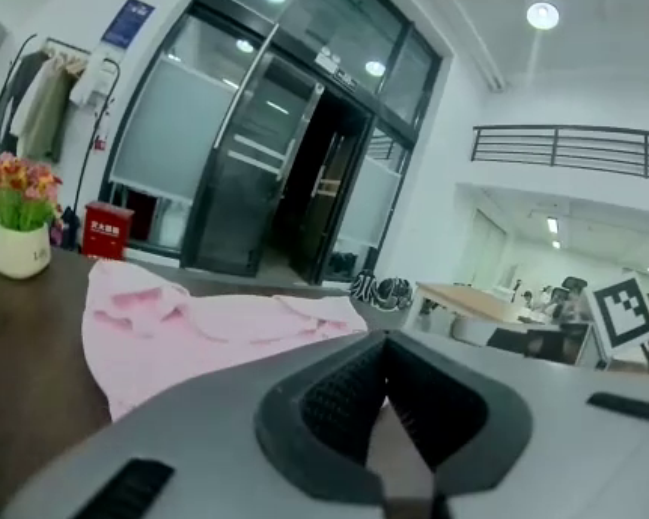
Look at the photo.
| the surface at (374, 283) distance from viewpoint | 10.2 feet |
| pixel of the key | not in view |
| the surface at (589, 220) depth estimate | 7.6 feet |
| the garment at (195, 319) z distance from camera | 1.3 feet |
